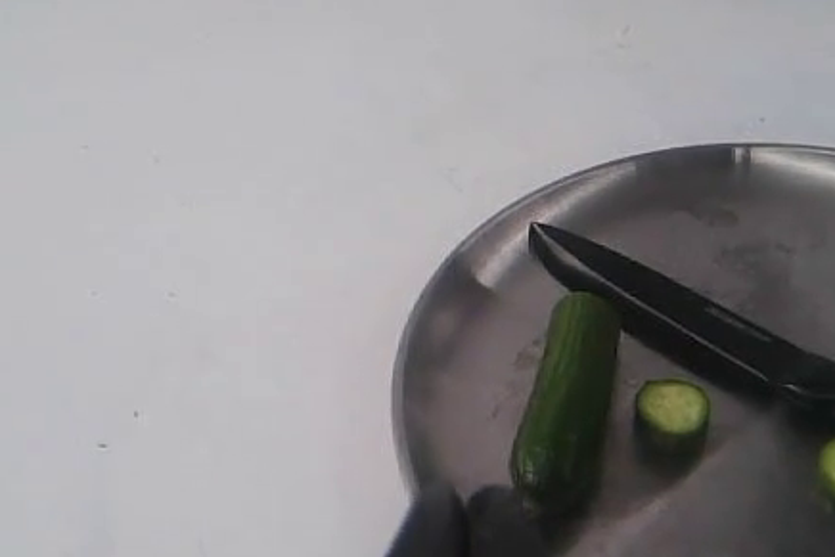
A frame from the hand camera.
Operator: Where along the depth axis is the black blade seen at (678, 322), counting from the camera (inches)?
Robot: About 12.8 in.
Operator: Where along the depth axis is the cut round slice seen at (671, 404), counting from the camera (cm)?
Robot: About 29.3 cm.
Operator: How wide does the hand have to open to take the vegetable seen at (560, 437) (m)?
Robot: About 0.025 m.
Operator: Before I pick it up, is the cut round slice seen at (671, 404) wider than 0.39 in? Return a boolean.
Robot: True
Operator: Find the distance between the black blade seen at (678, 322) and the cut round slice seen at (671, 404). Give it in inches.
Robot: About 1.6 in.
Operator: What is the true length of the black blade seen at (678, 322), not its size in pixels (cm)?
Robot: About 10.5 cm.
